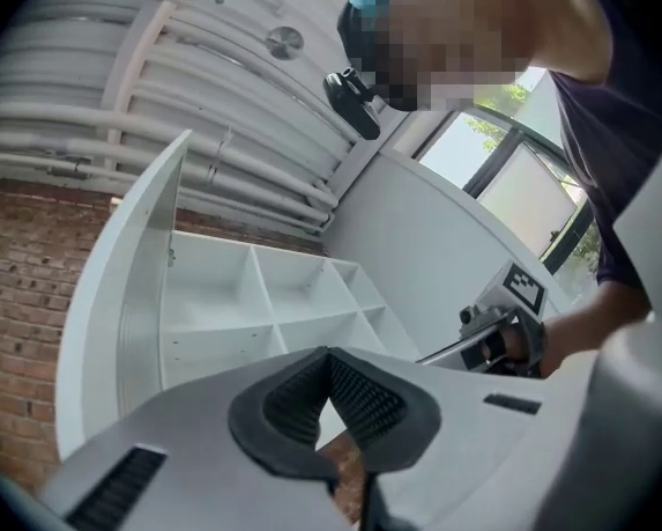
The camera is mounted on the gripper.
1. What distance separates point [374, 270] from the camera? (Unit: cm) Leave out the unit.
137.2
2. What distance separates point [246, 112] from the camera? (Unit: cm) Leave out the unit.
92.2
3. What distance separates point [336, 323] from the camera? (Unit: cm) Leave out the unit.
73.9
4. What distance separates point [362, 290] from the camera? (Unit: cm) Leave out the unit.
106.1
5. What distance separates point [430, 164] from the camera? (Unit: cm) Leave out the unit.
144.7
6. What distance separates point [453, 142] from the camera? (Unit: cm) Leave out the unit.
128.6
